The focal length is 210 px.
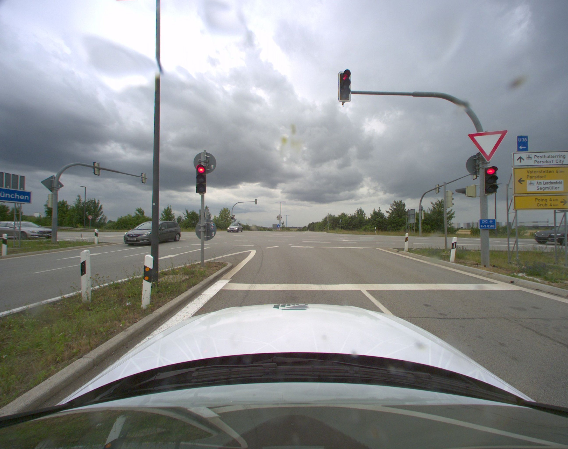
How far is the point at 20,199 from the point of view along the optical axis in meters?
12.4

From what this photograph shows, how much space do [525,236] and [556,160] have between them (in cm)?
2655

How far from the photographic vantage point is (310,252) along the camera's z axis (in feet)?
36.6

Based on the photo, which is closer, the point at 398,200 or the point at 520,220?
the point at 520,220

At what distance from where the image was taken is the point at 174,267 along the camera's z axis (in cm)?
640

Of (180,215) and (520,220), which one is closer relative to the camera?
(520,220)

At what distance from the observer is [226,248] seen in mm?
12331

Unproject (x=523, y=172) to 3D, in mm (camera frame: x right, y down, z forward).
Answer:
(9395, -2010, 8489)

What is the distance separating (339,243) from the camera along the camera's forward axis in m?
16.3

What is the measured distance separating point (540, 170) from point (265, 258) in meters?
11.6

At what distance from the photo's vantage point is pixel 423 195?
27.8 metres

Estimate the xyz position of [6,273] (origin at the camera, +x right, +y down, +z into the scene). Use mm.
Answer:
(-8969, 1582, 6764)

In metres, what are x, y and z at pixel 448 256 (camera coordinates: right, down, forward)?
(6.68, 1.37, 8.83)

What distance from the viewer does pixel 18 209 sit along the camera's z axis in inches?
1641

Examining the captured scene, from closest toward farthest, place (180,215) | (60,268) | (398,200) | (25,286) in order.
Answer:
(25,286)
(60,268)
(398,200)
(180,215)

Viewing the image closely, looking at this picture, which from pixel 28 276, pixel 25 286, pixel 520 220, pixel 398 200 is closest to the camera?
pixel 25 286

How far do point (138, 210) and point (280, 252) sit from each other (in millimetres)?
41128

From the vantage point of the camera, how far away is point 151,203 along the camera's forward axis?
4.57 meters

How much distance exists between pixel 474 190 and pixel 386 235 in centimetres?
2296

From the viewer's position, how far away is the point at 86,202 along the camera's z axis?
3858 cm

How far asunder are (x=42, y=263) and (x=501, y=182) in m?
18.7

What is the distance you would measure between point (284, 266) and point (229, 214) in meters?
45.4

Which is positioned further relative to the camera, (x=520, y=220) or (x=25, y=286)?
(x=520, y=220)
